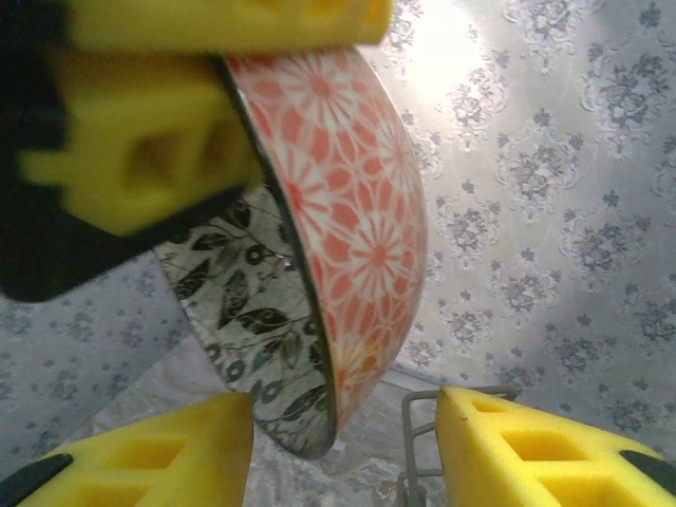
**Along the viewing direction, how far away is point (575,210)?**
about 0.351 m

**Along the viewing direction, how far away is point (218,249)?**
about 0.155 m

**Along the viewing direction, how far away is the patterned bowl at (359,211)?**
about 0.062 m

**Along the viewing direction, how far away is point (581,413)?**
about 0.457 m

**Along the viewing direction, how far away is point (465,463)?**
about 0.074 m

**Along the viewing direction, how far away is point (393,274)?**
about 0.070 m

